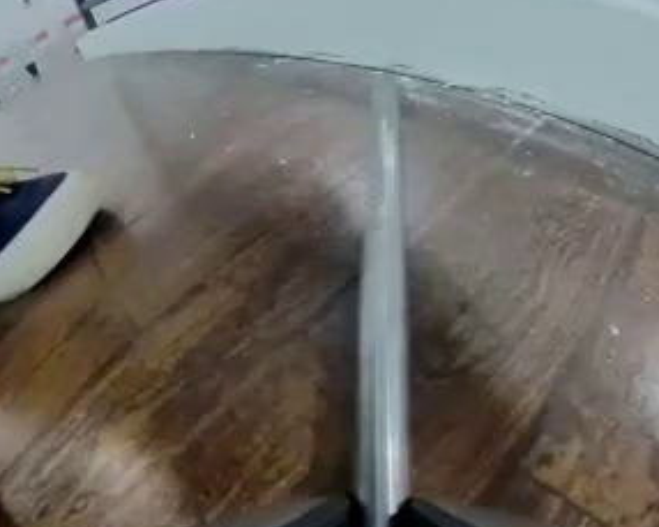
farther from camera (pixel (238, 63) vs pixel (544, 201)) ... pixel (238, 63)
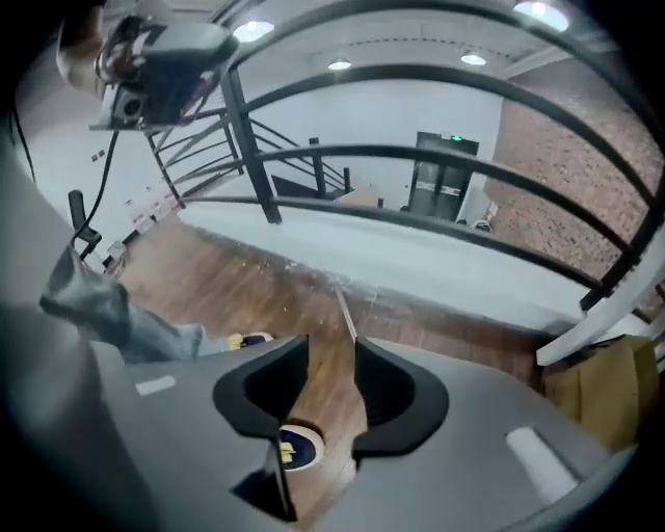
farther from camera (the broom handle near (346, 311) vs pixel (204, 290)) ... pixel (204, 290)
